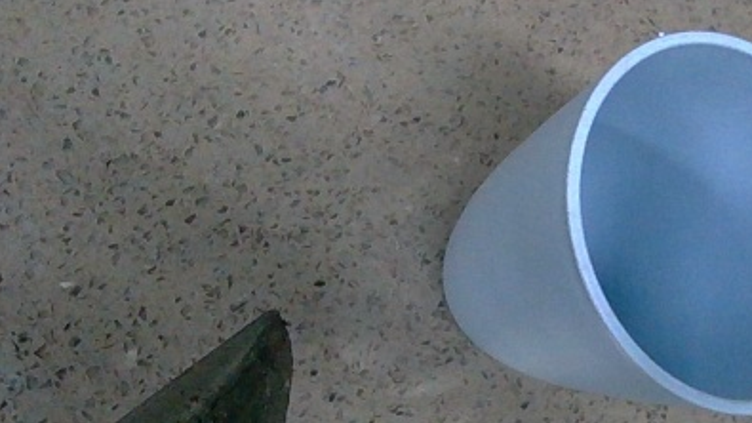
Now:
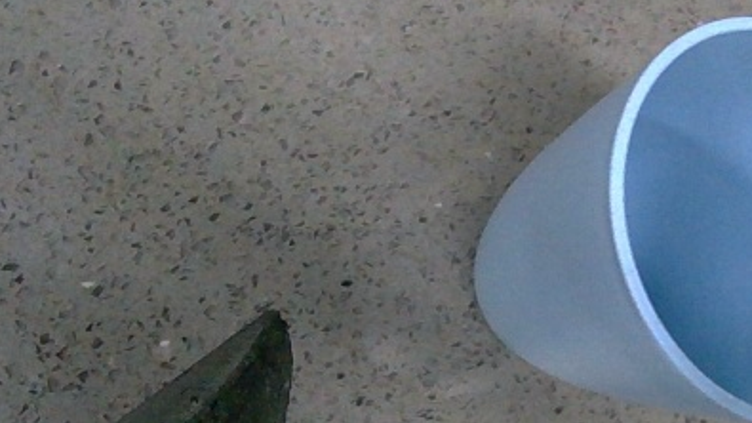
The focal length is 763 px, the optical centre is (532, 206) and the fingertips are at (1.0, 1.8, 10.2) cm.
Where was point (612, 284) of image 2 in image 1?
[571, 284]
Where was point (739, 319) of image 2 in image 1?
[693, 314]
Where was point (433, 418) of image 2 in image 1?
[403, 413]
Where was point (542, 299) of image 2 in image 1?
[507, 297]
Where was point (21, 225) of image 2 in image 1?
[0, 227]
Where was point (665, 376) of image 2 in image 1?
[619, 367]
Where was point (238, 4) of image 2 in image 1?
[214, 14]
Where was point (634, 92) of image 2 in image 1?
[590, 101]
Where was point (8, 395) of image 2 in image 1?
out of view
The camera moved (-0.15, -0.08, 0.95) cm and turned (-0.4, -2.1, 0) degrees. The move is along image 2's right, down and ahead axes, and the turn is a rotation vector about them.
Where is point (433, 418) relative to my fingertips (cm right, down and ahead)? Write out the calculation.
In image 1: (403, 413)
Lens distortion: small
With the camera's turn undone = (403, 413) rotated by (0.4, 2.1, 0) degrees = (432, 406)
Disparity in y = 406 - 418 = -12 px
Pixels from centre = 406 - 206 = 200 px
Depth = (focal length * move down - pixels from centre * move ahead) / disparity = (763 * (-0.08) - 200 * 0.95) / (-12) = (-61.04 - 190) / (-12) = -251.04 / (-12) = 20.9 cm
Right of the camera = (x - centre x) * depth / focal length = (433 - 532) * 20.9 / 763 = -2.7 cm
Down from the camera = (y - centre y) * depth / focal length = (418 - 206) * 20.9 / 763 = 5.8 cm
From the fingertips = (right, down, depth) - fingertips = (-2.7, 5.8, 20.9) - (1.0, 1.8, 10.2) = (-3.7, 4.0, 10.7) cm
Between the fingers? no
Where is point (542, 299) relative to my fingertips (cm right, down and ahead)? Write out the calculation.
In image 1: (507, 297)
Lens distortion: small
With the camera's turn undone = (507, 297) rotated by (0.4, 2.1, 0) degrees = (535, 292)
Disparity in x = 535 - 542 = -7 px, too small to triangulate
Estimated depth ~ 16.0 cm
Right of the camera = (x - centre x) * depth / focal length = (542 - 532) * 16.0 / 763 = 0.2 cm
Down from the camera = (y - centre y) * depth / focal length = (299 - 206) * 16.0 / 763 = 2.0 cm
From the fingertips = (right, down, depth) - fingertips = (0.2, 2.0, 16.0) - (1.0, 1.8, 10.2) = (-0.8, 0.2, 5.8) cm
Between the fingers? no
